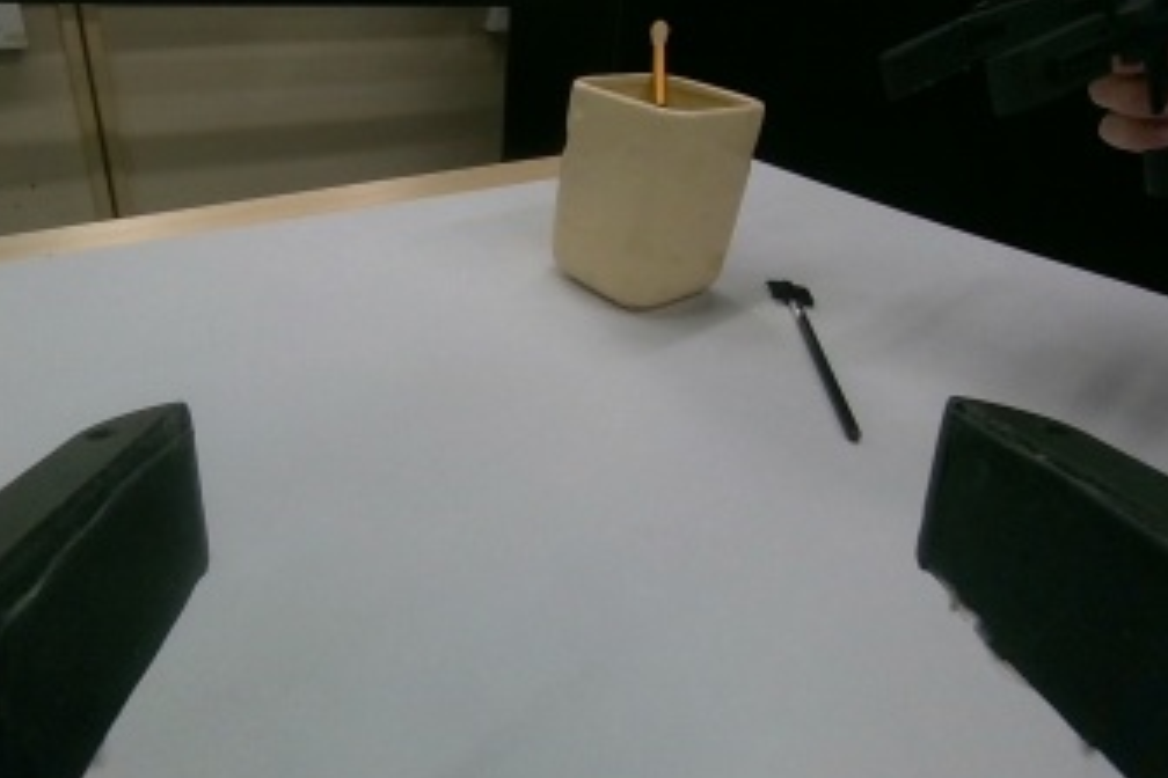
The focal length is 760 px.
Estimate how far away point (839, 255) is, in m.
0.53
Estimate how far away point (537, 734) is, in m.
0.20
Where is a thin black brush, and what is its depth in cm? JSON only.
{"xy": [815, 352], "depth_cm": 39.4}
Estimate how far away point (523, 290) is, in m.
0.43
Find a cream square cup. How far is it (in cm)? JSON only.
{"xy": [655, 189], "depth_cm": 38.1}
